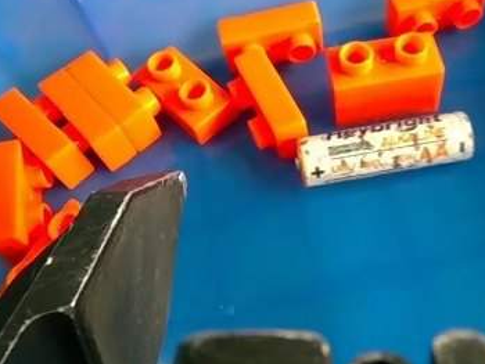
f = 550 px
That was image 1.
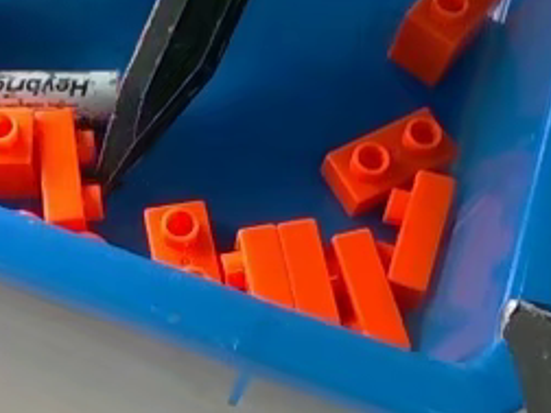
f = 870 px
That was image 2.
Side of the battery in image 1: right.
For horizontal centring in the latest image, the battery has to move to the right.
